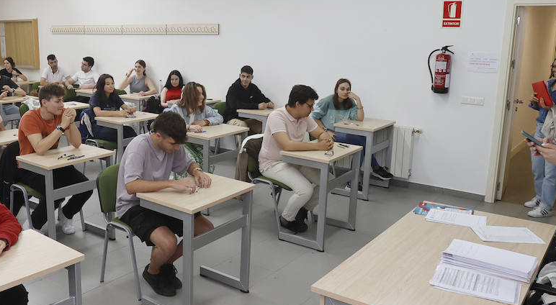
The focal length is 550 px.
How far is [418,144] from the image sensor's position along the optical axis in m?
6.50

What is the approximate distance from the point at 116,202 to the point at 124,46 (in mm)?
5926

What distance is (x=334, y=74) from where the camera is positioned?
272 inches

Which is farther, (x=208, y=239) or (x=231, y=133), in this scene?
(x=231, y=133)

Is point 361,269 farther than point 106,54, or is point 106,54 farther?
point 106,54

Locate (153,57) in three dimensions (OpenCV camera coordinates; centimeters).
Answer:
(-198, -149, 862)

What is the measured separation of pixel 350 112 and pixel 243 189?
10.2ft

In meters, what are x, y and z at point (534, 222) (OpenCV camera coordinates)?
(1.29, 0.36, 3.02)

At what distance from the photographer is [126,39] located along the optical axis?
29.1 ft

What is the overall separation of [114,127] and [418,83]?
3413mm

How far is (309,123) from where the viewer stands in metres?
4.93

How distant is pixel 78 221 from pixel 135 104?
371 cm

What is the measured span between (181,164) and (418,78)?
11.8 ft

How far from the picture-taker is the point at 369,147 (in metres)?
5.86

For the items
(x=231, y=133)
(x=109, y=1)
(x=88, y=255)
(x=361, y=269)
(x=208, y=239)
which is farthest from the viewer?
(x=109, y=1)

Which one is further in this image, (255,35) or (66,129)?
(255,35)

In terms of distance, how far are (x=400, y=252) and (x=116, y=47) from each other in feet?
24.8

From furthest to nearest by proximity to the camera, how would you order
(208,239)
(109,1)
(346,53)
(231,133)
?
(109,1) → (346,53) → (231,133) → (208,239)

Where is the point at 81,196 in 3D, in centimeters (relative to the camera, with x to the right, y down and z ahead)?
(-165, 37, 448)

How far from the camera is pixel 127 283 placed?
3.70 meters

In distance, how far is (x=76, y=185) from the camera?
4.17 meters

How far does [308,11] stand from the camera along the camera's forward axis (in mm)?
6969

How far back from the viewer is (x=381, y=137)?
6.41m
